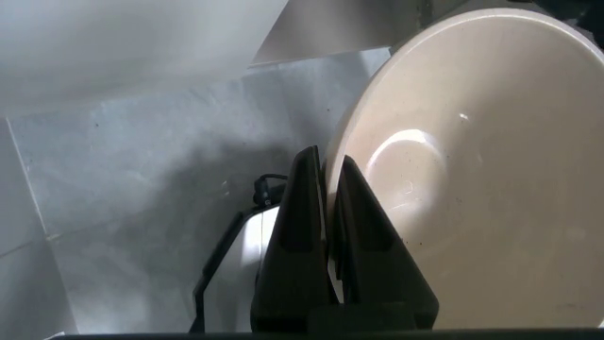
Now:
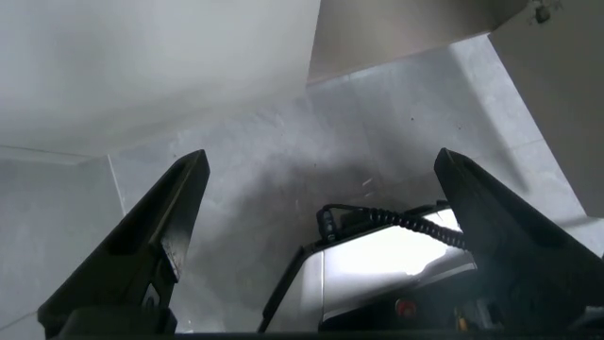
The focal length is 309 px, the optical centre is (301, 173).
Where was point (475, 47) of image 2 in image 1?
[378, 57]
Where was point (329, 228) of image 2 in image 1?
[265, 194]
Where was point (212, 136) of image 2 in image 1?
[142, 109]
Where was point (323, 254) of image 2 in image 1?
[261, 216]
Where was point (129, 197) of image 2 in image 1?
[36, 167]
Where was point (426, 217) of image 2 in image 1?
hidden
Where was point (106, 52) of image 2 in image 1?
[105, 14]
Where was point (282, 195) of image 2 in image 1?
[212, 171]
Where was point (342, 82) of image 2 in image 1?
[271, 70]
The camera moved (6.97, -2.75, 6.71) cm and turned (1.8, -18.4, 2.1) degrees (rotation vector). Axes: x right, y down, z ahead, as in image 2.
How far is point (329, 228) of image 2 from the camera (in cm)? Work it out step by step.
In image 1: (265, 194)
Lens distortion: small
With the camera's turn undone = (265, 194) rotated by (-1.8, 18.4, -2.1) degrees = (366, 204)
Shift in x = 366 − 329 = 37 px
Pixels from centre = 366 − 301 = 65 px
Depth = (focal length × move right − pixels from centre × move ahead) ÷ shift = (309 × 6.97 − 65 × 6.71) ÷ 37 = (2153.73 − 436.15) ÷ 37 = 1717.58 ÷ 37 = 46.4 cm
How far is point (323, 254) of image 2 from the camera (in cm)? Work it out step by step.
In image 1: (261, 216)
Lens distortion: small
With the camera's turn undone = (261, 216) rotated by (-1.8, 18.4, -2.1) degrees = (363, 226)
Shift in x = 363 − 323 = 40 px
Pixels from centre = 363 − 301 = 62 px
Depth = (focal length × move right − pixels from centre × move ahead) ÷ shift = (309 × 6.97 − 62 × 6.71) ÷ 40 = (2153.73 − 416.02) ÷ 40 = 1737.71 ÷ 40 = 43.4 cm
